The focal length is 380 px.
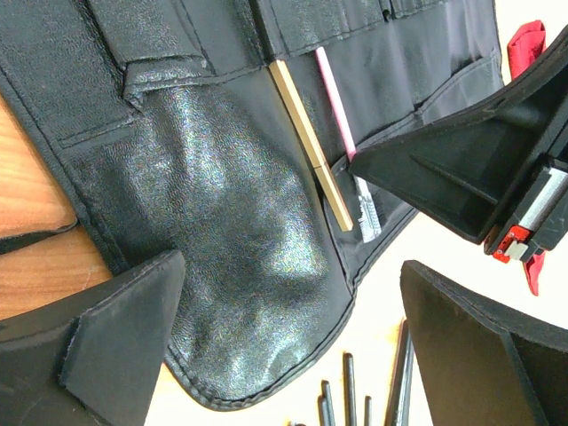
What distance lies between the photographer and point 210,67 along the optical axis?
0.521 feet

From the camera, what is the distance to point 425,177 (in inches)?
7.90

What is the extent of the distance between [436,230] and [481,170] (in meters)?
0.150

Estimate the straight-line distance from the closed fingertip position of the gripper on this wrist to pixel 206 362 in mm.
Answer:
57

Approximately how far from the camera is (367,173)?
216mm

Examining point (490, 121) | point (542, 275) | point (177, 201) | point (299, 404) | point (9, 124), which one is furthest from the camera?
point (542, 275)

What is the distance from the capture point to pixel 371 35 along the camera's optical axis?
245 millimetres

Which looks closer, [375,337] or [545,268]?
[375,337]

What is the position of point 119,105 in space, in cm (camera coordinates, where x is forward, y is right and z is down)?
(13.7, -5.8, -3.8)

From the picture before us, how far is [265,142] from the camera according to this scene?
0.183 meters

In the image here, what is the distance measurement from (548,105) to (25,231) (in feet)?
0.653

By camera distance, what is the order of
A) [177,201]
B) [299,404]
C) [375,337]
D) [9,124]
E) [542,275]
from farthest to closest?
[542,275] → [375,337] → [299,404] → [177,201] → [9,124]

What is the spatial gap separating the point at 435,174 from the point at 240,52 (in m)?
0.114

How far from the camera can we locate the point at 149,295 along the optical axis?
0.379 feet

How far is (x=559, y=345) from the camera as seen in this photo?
65 mm

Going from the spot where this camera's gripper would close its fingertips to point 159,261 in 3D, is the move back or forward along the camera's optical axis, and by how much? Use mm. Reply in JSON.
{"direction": "back", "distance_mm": 20}

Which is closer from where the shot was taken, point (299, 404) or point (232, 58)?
point (232, 58)

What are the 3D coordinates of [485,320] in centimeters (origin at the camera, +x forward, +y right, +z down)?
(8.4, 4.5, 2.4)

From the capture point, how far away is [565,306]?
0.674 m

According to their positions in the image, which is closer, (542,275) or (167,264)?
(167,264)

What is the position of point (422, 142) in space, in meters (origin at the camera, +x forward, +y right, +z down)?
(0.194, 0.071, -0.036)

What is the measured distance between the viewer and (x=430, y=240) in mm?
318

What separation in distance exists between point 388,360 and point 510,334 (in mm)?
214

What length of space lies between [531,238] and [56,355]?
180 mm

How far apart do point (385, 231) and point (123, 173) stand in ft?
0.570

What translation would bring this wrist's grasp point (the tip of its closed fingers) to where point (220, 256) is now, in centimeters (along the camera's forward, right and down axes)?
(1.7, -3.0, -0.2)

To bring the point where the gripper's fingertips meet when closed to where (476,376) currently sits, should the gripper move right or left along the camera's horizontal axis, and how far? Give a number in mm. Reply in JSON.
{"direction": "right", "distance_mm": 42}
